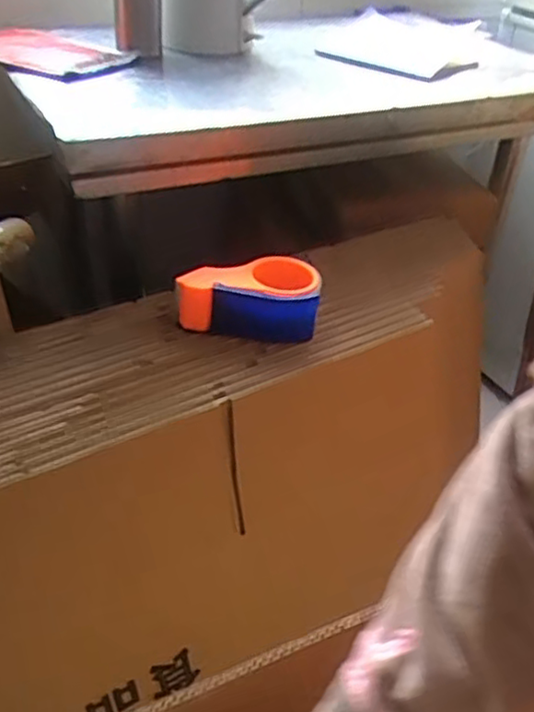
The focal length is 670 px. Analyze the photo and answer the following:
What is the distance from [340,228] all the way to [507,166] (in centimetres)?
33.8

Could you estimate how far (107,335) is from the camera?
0.73 m

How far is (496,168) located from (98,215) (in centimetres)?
71.5

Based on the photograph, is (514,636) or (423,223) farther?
(423,223)

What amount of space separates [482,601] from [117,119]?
907 millimetres

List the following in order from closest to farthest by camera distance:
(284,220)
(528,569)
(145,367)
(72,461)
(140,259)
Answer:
(528,569), (72,461), (145,367), (140,259), (284,220)

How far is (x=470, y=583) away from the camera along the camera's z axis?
285mm

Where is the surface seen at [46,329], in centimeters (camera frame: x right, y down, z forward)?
(-23.3, -2.8, 71.1)

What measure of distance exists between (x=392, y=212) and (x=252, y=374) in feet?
1.71

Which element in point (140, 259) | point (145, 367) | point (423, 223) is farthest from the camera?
point (423, 223)

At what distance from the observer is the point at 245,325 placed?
0.76 metres

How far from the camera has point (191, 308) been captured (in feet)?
2.36

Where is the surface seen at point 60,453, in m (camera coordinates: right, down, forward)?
(-0.181, 0.086, 0.587)

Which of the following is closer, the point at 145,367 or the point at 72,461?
the point at 72,461

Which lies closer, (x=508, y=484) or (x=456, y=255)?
(x=508, y=484)

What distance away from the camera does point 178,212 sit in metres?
0.83

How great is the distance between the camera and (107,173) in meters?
0.70

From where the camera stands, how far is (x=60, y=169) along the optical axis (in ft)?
2.20

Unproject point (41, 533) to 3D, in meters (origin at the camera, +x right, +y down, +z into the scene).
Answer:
(-0.204, 0.161, 0.605)

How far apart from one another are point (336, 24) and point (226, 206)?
18.44 inches

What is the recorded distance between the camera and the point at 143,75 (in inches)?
37.80

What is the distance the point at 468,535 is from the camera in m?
0.29

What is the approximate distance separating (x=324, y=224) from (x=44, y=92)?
1.429ft
